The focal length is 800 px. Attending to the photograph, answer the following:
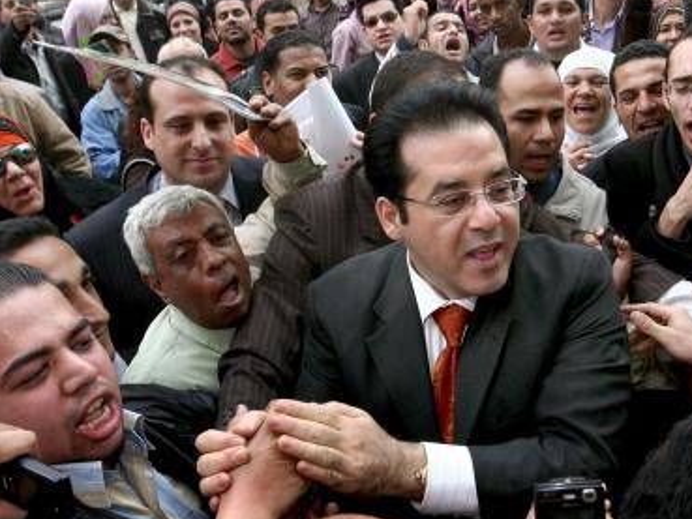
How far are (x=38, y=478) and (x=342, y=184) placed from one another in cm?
145

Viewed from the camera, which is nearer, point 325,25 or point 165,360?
point 165,360

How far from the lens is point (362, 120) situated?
4977mm

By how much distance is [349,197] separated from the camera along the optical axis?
264 cm

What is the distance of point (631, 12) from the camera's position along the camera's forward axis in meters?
5.26

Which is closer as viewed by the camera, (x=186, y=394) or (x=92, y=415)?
(x=92, y=415)

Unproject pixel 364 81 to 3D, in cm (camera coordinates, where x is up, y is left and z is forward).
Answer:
(123, -16, 550)

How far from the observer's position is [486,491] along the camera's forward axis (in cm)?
175

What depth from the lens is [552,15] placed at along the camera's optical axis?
15.3 ft

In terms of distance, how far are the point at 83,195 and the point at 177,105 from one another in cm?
111

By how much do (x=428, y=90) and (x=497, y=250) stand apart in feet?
1.61

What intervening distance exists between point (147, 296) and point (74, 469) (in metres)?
1.38

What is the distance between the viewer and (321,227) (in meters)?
2.62

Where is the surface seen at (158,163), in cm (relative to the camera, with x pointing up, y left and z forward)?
(45, 86, 391)

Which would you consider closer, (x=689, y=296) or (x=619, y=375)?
(x=619, y=375)

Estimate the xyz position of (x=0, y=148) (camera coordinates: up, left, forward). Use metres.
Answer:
(0.49, 1.49, 3.74)

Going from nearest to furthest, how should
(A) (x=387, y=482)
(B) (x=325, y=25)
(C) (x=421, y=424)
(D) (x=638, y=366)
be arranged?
(A) (x=387, y=482) < (C) (x=421, y=424) < (D) (x=638, y=366) < (B) (x=325, y=25)

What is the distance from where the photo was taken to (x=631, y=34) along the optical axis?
5.32 metres

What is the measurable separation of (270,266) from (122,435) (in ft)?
2.54

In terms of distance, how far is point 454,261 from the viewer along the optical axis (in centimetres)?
200

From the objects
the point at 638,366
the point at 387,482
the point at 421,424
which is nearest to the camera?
the point at 387,482

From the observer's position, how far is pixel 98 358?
1994 mm

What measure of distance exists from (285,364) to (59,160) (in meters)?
3.05
